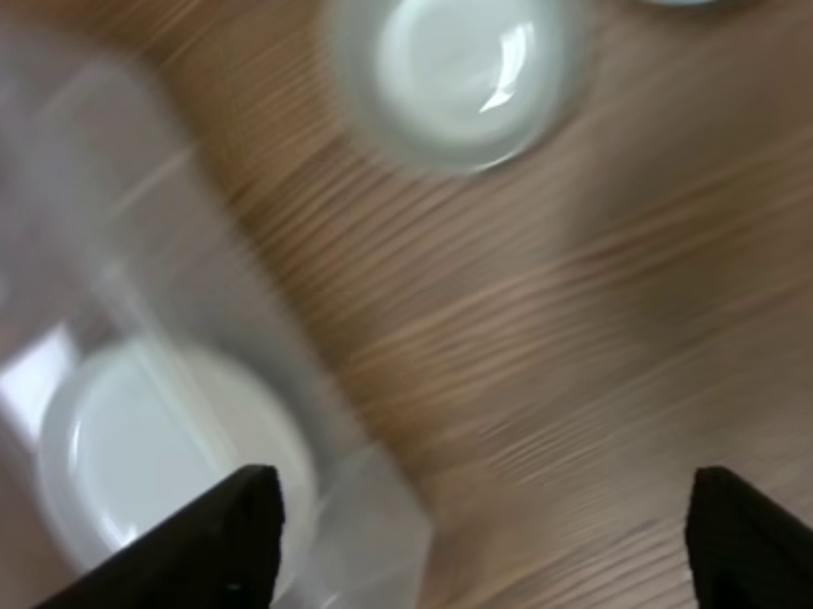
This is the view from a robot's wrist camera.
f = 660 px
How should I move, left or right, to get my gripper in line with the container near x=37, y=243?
left
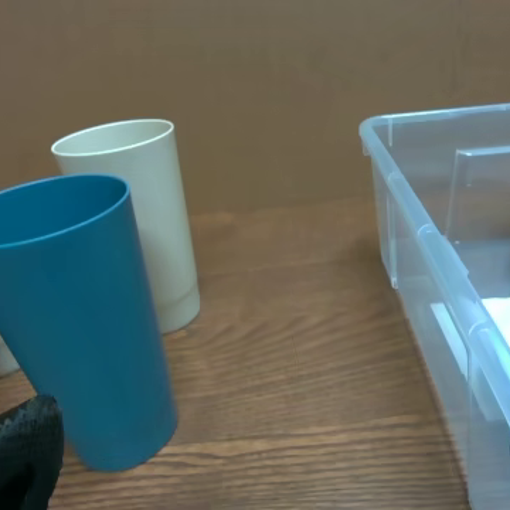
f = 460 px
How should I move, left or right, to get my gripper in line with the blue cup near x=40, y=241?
left
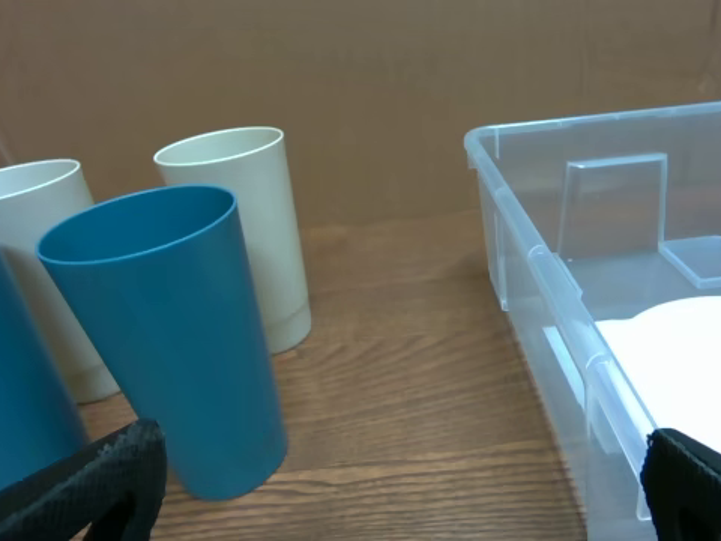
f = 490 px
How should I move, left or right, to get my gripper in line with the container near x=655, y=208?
right
